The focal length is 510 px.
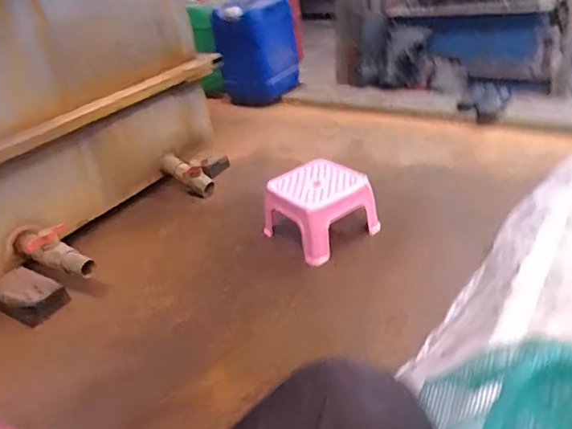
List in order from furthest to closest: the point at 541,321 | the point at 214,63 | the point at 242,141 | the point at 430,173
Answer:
the point at 242,141 > the point at 214,63 > the point at 430,173 > the point at 541,321

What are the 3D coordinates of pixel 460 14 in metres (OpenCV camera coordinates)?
(0.642, -0.733, 1.862)

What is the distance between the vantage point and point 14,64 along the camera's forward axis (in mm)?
1259

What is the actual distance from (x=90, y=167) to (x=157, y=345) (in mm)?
620

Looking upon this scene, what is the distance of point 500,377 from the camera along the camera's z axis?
1.814ft

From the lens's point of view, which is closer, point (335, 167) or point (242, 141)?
point (335, 167)

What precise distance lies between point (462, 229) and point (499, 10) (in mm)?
965

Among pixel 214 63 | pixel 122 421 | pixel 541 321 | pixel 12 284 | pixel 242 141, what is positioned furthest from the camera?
pixel 242 141

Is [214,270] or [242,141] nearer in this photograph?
[214,270]

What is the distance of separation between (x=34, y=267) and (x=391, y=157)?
1.178 metres

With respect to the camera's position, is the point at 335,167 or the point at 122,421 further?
the point at 335,167

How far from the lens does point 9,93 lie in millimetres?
1301

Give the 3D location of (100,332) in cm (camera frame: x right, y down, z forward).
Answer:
(-42.1, 26.8, 117.2)

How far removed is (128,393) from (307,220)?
1.726ft

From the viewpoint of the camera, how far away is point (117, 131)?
145.5 cm

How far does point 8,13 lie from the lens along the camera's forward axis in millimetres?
1146

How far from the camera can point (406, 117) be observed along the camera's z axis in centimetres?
190.8

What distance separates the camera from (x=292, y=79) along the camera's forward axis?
2212mm

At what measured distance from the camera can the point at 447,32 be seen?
1.931m

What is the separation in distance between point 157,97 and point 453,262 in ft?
3.207

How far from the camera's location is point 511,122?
5.622ft

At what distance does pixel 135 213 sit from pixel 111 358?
2.030ft

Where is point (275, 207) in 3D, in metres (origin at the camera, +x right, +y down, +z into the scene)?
(-0.028, -0.018, 1.317)
